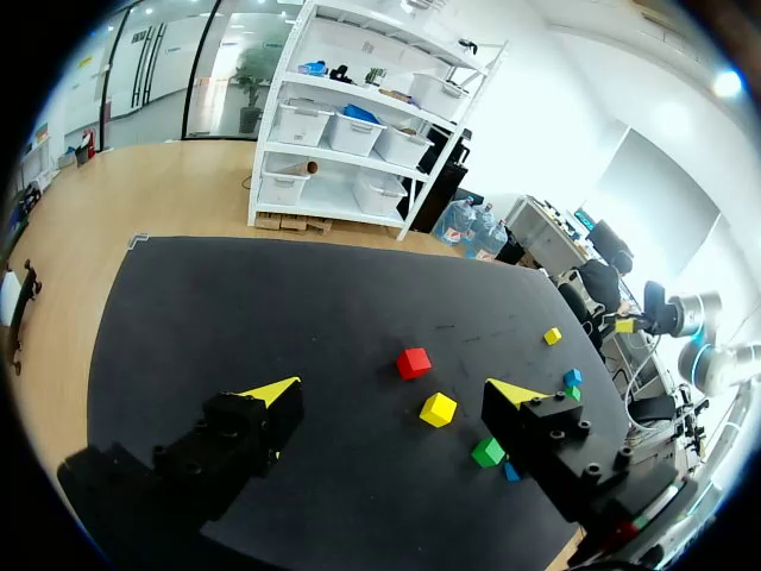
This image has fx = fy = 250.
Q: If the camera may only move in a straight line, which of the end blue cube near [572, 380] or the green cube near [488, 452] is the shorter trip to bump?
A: the green cube
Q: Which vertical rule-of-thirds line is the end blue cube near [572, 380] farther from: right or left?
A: left
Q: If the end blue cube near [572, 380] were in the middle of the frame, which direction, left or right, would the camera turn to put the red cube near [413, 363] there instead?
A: left
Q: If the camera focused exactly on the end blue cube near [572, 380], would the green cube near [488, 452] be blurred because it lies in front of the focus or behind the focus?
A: in front of the focus
